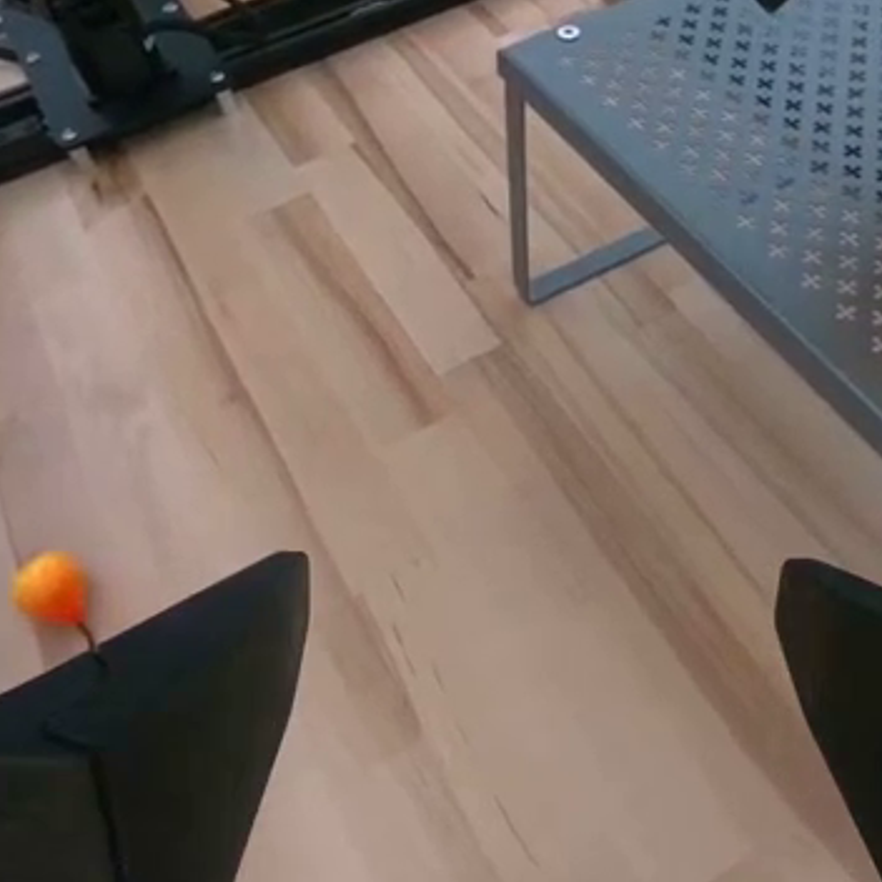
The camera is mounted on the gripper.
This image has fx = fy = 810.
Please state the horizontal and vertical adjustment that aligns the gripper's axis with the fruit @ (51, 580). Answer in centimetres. left: 20.6 cm, then down: 12.9 cm
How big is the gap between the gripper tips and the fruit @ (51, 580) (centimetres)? 33.1 cm
